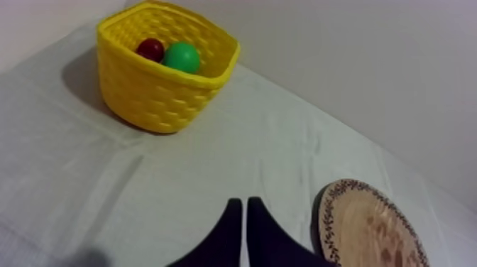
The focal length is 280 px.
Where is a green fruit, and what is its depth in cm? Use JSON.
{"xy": [181, 57], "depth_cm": 42.6}
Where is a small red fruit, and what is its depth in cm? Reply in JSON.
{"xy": [150, 49], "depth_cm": 42.9}
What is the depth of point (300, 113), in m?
0.62
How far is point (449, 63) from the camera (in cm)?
54.7
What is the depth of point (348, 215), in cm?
42.4
